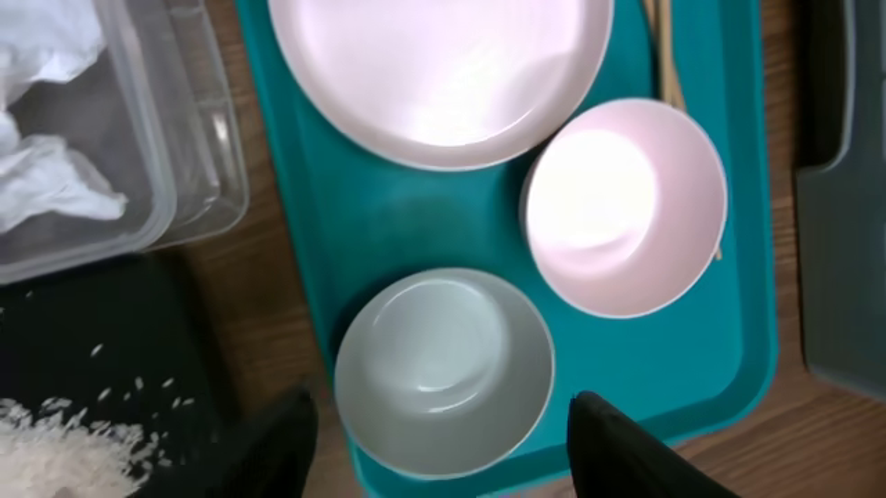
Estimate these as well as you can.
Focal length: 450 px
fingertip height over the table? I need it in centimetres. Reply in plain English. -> The drop is 18.5 centimetres.
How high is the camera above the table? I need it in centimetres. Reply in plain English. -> The camera is at 27.3 centimetres.
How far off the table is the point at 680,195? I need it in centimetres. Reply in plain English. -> It's 3.4 centimetres up.
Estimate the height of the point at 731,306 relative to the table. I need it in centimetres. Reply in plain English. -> It's 0.0 centimetres up.
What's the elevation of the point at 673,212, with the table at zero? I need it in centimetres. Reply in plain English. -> Its height is 3.0 centimetres.
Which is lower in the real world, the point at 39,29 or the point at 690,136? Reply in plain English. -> The point at 39,29 is lower.
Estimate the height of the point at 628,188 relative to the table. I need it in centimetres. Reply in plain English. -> It's 1.6 centimetres up.
